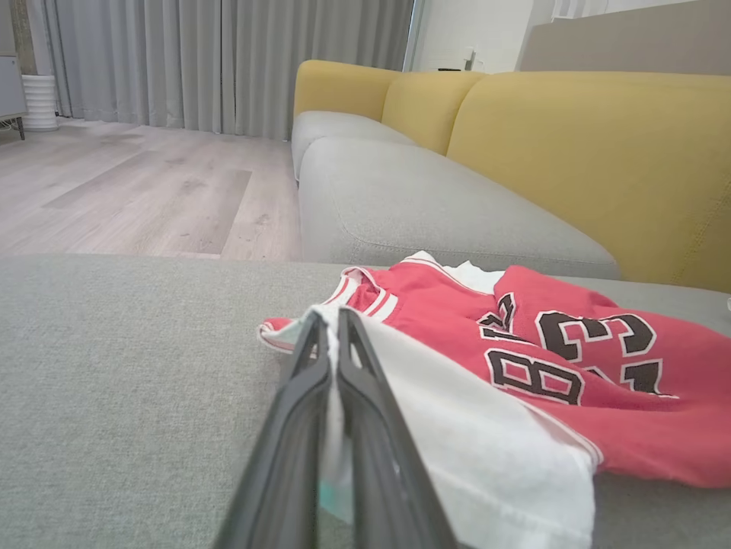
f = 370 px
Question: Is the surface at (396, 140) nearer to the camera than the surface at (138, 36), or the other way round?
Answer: The surface at (396, 140)

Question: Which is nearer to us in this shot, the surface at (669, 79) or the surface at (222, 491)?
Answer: The surface at (222, 491)

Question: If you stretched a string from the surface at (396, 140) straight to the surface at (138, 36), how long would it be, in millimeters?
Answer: 2602 mm

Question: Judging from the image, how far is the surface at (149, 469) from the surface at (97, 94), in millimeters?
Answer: 3861 mm

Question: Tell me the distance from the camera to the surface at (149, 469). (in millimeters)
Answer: 164 mm

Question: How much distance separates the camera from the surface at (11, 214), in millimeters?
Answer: 1199 mm

